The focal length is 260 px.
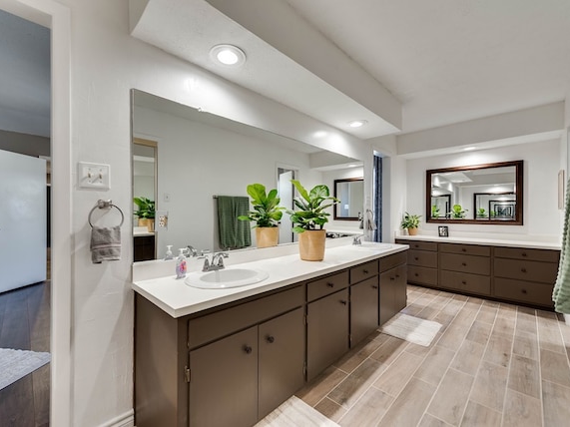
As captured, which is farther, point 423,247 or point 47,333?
point 423,247

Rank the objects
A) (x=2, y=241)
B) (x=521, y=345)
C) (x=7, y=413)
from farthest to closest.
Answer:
1. (x=2, y=241)
2. (x=521, y=345)
3. (x=7, y=413)

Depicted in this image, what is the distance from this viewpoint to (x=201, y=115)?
174 cm

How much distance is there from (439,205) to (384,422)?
3728 mm

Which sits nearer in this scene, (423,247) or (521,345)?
(521,345)

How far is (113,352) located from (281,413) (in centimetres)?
98

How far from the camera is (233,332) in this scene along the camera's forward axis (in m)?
1.25

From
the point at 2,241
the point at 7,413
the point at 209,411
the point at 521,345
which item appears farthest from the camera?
the point at 2,241

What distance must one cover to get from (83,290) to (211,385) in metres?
0.77

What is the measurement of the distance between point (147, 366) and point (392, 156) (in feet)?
13.7

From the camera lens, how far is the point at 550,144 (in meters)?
3.50

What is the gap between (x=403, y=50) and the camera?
2.10 metres

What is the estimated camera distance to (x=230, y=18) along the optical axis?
1315mm

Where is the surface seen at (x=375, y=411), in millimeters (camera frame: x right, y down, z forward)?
(534, 1171, 1563)

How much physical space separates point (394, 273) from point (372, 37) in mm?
2183

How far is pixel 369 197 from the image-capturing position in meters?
3.50

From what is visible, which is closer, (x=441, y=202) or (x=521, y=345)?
(x=521, y=345)

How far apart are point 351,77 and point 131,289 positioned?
226cm

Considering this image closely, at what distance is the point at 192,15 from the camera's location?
1.29 metres

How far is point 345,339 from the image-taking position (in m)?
2.05

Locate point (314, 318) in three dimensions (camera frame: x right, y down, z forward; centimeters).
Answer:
(19, 69, 172)

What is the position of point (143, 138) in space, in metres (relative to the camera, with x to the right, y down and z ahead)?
(-0.82, -0.43, 1.49)

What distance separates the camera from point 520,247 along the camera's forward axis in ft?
10.7
